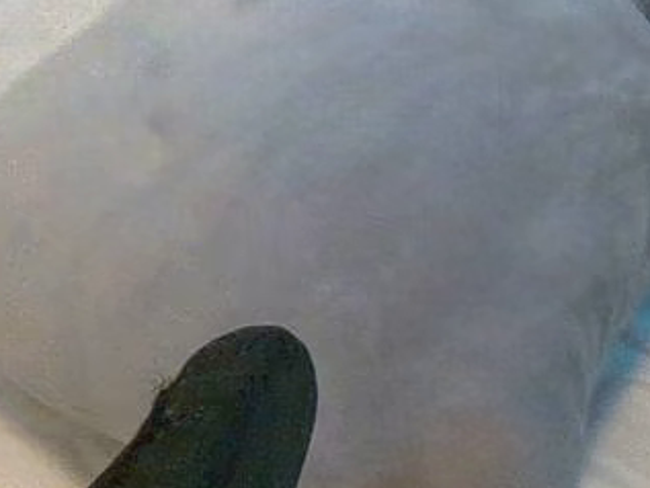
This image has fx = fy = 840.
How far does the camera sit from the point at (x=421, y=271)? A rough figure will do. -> 20 centimetres
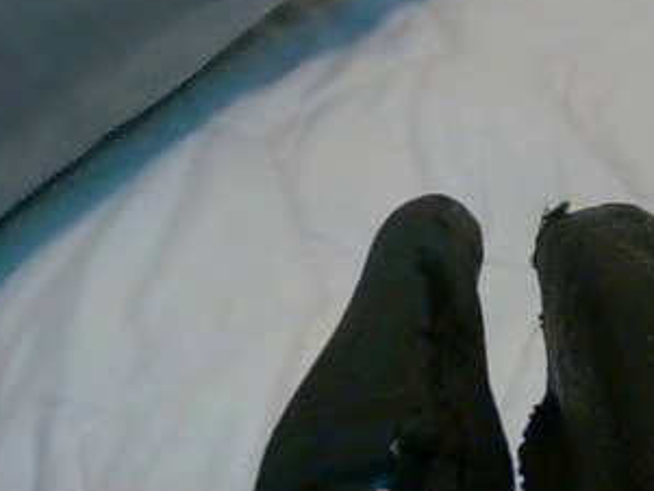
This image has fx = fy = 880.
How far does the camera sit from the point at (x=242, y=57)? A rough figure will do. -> 39 centimetres
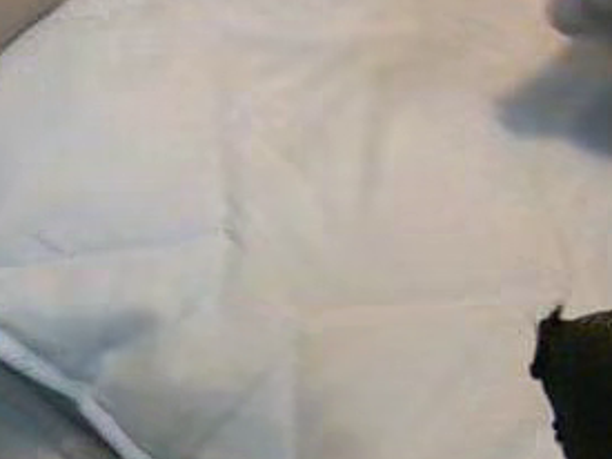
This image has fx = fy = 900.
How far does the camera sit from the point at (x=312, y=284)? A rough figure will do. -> 31 centimetres
